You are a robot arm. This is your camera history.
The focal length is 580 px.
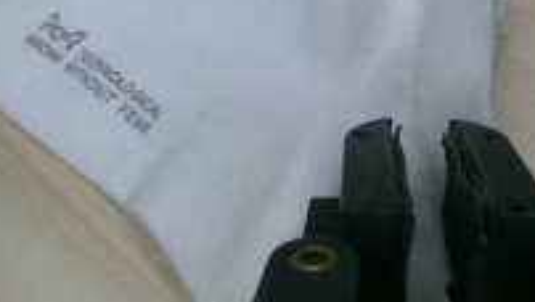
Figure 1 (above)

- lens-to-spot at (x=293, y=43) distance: 0.120 m
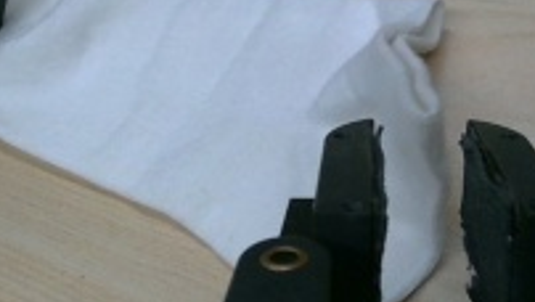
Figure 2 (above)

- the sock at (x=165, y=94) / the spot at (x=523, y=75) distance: 0.105 m
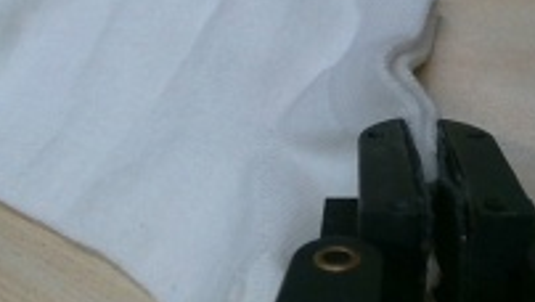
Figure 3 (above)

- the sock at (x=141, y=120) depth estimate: 0.138 m
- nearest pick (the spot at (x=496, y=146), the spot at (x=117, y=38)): the spot at (x=496, y=146)
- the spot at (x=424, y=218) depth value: 0.075 m
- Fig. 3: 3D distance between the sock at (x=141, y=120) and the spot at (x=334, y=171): 0.052 m
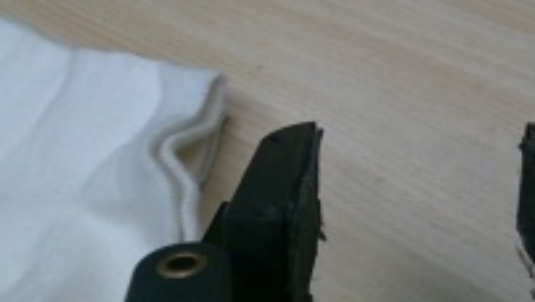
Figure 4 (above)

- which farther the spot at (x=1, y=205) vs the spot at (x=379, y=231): the spot at (x=1, y=205)
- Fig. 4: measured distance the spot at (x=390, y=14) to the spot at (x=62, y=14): 0.117 m
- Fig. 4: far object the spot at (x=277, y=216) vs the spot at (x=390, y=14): the spot at (x=390, y=14)
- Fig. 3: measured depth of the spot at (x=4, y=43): 0.175 m
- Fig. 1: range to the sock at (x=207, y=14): 0.141 m
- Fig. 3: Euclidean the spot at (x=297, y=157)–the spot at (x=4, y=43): 0.106 m
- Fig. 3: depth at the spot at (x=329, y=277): 0.067 m
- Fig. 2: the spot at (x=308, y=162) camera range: 0.150 m
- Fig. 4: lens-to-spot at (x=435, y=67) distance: 0.158 m
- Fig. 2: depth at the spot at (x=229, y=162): 0.162 m
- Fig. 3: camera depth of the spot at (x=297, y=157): 0.111 m
